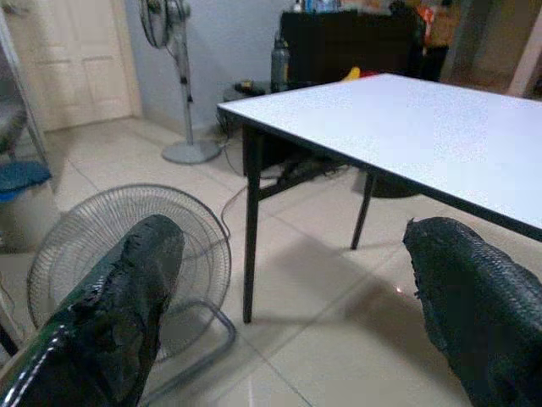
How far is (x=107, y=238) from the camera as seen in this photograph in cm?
70.7

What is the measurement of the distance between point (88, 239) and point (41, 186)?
2.622ft

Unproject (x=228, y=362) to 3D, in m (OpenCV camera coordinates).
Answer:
(-0.116, 0.430, 0.915)

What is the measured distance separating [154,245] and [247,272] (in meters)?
0.864

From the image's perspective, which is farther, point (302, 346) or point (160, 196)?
point (302, 346)

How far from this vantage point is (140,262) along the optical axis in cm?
7.4

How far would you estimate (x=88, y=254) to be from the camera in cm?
68.9

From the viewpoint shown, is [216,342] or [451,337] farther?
[216,342]

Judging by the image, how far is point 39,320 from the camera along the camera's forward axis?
0.626 meters

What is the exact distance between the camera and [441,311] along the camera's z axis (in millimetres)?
84

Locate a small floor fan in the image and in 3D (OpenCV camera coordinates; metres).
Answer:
(89, 233), at (-0.361, 0.064, 0.677)

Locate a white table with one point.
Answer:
(398,119)

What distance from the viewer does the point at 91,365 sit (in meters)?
0.061

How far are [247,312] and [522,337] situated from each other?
3.262 ft

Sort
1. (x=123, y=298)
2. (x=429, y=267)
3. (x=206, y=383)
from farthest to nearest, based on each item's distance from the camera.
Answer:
(x=206, y=383) → (x=429, y=267) → (x=123, y=298)

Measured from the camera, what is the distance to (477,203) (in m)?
0.404

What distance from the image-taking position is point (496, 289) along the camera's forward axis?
6.6cm

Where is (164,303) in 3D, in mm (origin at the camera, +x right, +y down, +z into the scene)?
(-25, 24, 82)

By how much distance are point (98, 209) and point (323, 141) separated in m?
0.450
